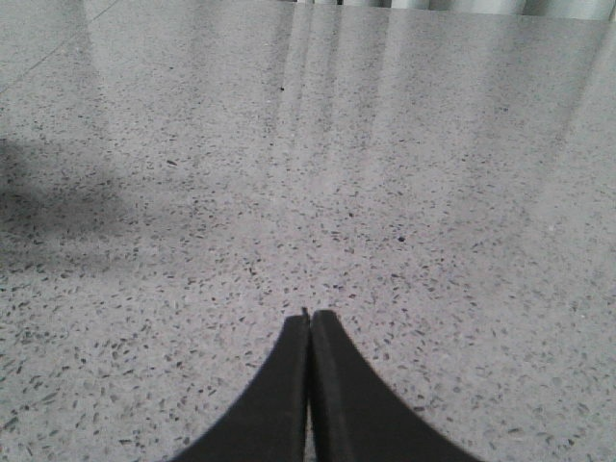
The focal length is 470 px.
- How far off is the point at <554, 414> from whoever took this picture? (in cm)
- It's roughly 14.9cm from the lens.
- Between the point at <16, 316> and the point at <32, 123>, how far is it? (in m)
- ~0.156m
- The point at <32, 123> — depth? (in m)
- Its depth is about 0.280m.
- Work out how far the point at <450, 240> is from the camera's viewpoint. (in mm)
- Estimated at 214mm.
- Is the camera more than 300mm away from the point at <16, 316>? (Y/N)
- N
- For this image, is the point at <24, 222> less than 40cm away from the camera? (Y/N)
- Y
